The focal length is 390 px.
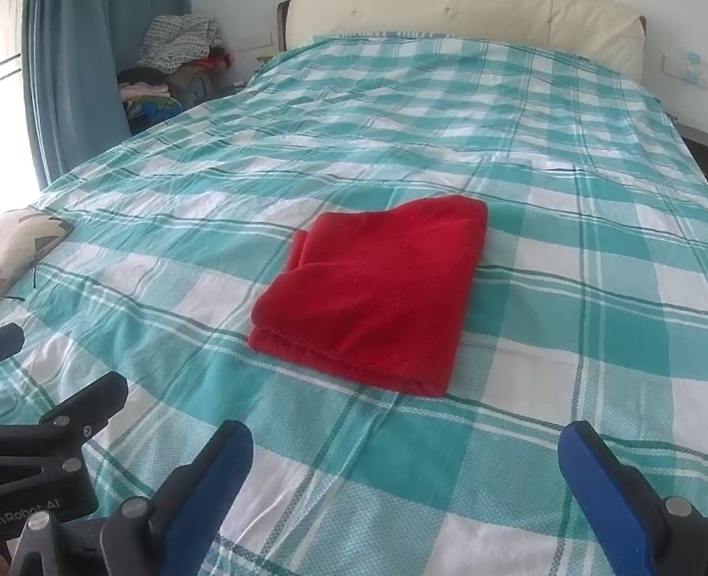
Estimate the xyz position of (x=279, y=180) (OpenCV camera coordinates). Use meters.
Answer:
(-0.126, -0.178, 0.624)

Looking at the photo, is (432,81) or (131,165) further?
(432,81)

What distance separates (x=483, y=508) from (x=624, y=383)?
16.9 centimetres

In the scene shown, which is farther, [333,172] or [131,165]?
[131,165]

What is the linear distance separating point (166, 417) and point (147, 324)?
5.47 inches

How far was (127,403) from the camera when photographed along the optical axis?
0.308m

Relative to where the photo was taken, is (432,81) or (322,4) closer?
(432,81)

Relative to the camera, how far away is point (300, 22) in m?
1.582

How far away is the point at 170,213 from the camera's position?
592 millimetres

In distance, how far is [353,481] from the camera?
0.776ft

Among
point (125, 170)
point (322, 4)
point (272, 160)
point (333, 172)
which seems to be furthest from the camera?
point (322, 4)

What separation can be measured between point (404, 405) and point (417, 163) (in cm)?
47.9

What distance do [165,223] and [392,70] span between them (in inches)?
43.26

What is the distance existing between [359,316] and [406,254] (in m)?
0.096

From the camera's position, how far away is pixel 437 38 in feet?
4.091

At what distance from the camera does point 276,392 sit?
1.008 ft

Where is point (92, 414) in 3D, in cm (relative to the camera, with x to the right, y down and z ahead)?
(-10.8, 4.8, 12.6)

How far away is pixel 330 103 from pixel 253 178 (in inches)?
23.89

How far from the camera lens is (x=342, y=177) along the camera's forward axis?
615mm

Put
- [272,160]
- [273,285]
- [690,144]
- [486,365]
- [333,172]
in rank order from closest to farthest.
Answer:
1. [486,365]
2. [273,285]
3. [333,172]
4. [272,160]
5. [690,144]

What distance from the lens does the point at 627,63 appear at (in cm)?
107.4

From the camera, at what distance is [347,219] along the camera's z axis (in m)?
0.453

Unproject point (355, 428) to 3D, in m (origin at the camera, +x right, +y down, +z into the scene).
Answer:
(0.000, 0.102, 0.271)
